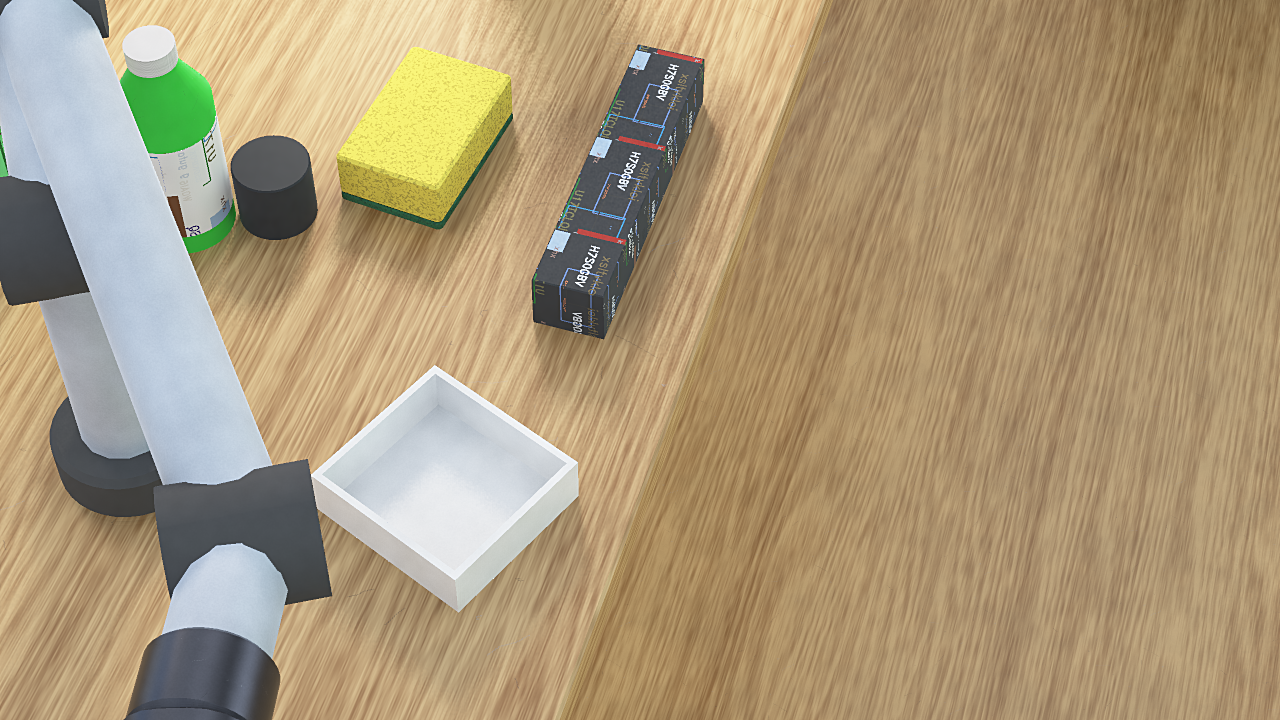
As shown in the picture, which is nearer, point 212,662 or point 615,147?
point 212,662

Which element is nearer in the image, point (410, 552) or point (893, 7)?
point (410, 552)

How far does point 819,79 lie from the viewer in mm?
2493

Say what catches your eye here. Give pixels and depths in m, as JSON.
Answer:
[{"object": "bottle", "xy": [179, 135], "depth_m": 1.318}, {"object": "box", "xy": [618, 193], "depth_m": 1.374}]

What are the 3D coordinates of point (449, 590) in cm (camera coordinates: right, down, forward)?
(-10.3, 12.5, 122.2)

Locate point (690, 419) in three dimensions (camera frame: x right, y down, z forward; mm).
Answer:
(49, 58, 2198)

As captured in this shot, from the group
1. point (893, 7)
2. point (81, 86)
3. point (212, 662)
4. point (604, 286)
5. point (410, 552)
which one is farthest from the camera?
point (893, 7)

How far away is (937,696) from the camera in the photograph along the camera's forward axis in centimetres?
200.7

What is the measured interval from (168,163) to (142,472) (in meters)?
0.197

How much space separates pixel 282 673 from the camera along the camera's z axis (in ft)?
3.966

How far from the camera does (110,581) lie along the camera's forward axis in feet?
4.084

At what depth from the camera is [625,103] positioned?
1.422 metres

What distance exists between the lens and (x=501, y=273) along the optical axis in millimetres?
1387

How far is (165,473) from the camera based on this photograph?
1.036 meters

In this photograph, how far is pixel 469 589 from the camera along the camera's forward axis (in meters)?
1.229

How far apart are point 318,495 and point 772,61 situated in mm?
455

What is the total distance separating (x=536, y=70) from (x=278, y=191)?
0.218m

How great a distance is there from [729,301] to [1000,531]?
375mm
